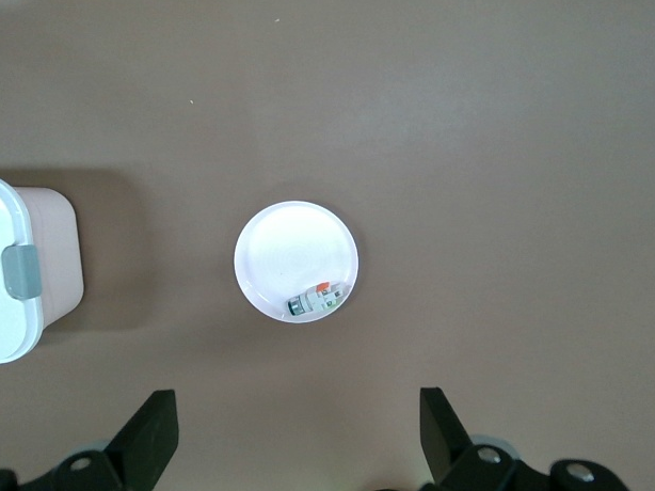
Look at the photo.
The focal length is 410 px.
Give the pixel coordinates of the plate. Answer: (292, 244)
